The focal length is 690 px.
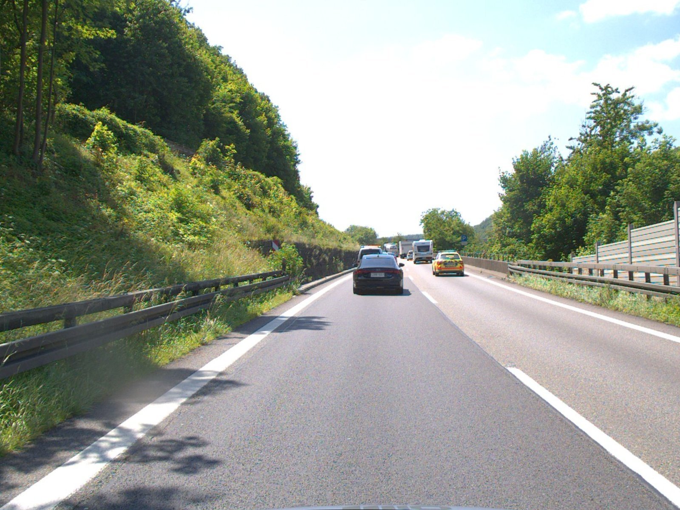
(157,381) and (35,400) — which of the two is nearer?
(35,400)

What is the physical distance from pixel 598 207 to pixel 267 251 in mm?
24306

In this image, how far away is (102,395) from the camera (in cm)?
705

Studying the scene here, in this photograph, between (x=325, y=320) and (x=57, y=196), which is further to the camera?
(x=57, y=196)

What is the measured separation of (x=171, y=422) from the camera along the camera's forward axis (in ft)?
20.8

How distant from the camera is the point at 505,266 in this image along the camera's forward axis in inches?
1608

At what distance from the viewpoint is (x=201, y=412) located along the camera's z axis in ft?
21.8

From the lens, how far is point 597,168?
42882 millimetres

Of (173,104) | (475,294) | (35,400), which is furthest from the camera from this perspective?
(173,104)

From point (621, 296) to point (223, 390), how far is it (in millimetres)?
14678

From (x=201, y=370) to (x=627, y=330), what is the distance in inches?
352

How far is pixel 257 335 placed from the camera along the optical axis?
12.7 m

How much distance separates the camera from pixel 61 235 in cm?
1675

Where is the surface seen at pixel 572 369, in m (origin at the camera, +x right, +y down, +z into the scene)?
(3.08, 1.45, 9.02)

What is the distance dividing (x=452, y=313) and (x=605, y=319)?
3.67m

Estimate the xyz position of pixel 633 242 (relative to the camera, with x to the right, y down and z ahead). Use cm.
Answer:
(1017, -42, 2350)

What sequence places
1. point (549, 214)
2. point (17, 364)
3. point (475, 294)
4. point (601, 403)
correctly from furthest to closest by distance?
1. point (549, 214)
2. point (475, 294)
3. point (601, 403)
4. point (17, 364)

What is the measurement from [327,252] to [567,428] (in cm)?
4049

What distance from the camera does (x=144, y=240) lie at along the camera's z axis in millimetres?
19387

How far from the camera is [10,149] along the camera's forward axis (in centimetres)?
2046

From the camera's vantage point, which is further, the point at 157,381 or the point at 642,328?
the point at 642,328

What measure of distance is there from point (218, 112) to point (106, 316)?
5373 cm

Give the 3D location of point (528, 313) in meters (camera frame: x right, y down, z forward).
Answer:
(4.73, 1.41, 17.16)
